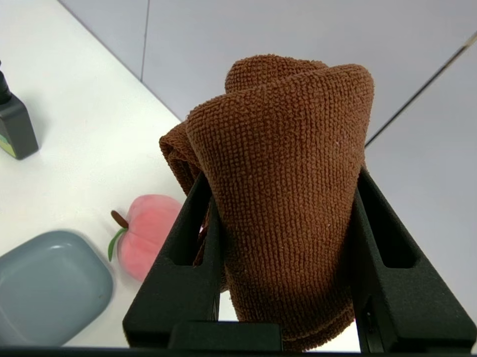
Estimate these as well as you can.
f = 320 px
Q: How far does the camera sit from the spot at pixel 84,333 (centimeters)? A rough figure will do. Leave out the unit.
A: 40
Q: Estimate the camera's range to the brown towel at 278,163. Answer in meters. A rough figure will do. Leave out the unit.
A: 0.08
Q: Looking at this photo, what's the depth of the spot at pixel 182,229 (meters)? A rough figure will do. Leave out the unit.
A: 0.09
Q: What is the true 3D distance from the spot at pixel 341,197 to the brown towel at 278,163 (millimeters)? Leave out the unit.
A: 20
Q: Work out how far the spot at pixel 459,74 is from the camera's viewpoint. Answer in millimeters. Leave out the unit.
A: 283
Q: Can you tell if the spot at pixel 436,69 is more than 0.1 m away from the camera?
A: yes
